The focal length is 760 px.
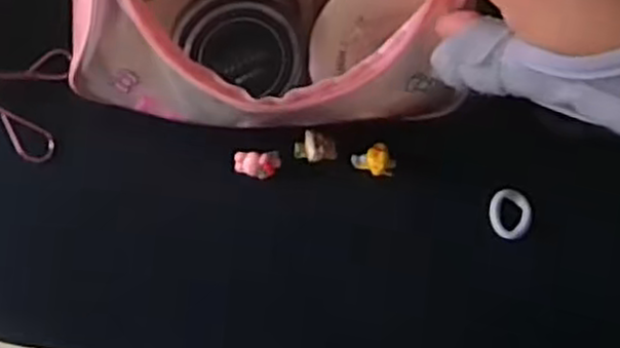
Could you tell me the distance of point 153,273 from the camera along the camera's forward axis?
0.645m

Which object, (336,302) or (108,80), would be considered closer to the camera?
(108,80)

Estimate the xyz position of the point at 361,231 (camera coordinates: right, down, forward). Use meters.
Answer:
(0.043, 0.048, 0.636)

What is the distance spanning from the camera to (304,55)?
1.294 feet

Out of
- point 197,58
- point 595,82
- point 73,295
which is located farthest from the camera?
point 73,295

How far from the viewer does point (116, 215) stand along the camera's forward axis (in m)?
0.636

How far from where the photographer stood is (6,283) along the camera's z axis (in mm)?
599

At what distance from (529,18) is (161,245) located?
16.87 inches

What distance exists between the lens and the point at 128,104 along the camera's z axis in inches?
16.07

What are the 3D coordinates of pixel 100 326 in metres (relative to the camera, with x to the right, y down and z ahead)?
(-0.177, 0.129, 0.631)

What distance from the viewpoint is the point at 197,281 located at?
651 mm

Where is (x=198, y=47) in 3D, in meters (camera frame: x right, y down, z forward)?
(-0.056, -0.063, 0.376)

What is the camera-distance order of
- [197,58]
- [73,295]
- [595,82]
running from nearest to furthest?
[595,82] < [197,58] < [73,295]

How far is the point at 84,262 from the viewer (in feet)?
2.062

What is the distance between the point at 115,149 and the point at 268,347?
8.34 inches

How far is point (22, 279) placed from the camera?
1.983ft

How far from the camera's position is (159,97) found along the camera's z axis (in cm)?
39.4

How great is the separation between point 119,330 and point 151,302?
1.38 inches

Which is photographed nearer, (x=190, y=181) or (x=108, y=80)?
(x=108, y=80)

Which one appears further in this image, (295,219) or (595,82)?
(295,219)

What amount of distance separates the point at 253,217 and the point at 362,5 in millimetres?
302

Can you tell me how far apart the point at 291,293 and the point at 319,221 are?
6.6cm

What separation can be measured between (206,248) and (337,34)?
1.027ft
